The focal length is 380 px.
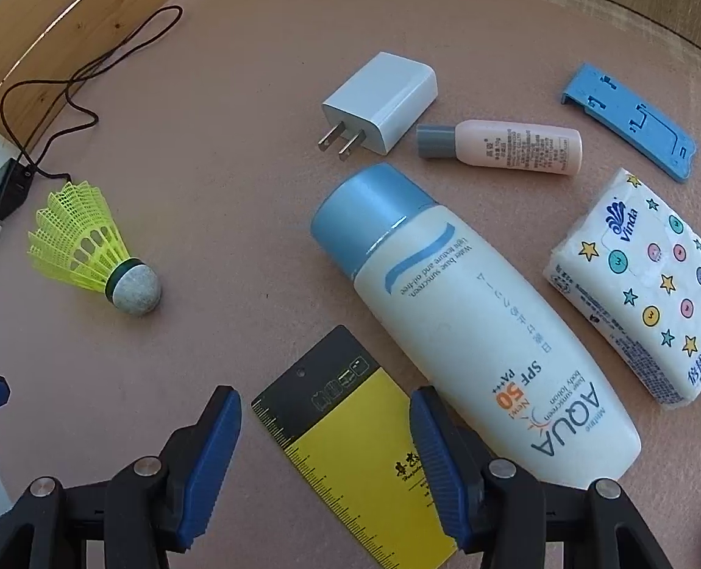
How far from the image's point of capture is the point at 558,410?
0.310 ft

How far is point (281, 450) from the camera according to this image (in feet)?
0.443

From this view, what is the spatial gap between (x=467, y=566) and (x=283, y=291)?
134mm

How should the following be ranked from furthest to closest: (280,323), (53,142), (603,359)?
(53,142)
(280,323)
(603,359)

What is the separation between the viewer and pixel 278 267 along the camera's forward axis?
6.39 inches

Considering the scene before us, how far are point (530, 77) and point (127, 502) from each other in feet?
0.782

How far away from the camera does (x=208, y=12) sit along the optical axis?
28.8 centimetres

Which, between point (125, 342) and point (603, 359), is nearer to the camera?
point (603, 359)

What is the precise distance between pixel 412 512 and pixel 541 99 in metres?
0.196

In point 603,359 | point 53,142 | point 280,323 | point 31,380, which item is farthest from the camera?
point 53,142

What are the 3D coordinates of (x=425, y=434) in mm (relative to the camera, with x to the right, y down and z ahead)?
(22, 42, 99)

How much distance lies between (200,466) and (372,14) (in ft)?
0.900

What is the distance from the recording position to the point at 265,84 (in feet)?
0.692

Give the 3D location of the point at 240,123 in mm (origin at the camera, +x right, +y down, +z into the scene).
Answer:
(-64, -97, 203)

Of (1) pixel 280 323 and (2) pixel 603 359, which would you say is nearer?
(2) pixel 603 359

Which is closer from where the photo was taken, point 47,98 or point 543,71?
point 543,71

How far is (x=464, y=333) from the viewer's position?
10.8 cm

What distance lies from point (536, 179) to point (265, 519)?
18.1 cm

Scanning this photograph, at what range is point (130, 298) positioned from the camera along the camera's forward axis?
156 millimetres

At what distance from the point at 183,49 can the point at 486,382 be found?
34.8 cm

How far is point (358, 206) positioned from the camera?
12.8cm

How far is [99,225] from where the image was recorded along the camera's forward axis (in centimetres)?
16.1

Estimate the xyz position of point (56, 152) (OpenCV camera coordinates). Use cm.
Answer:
(-29.6, -14.0, 28.0)
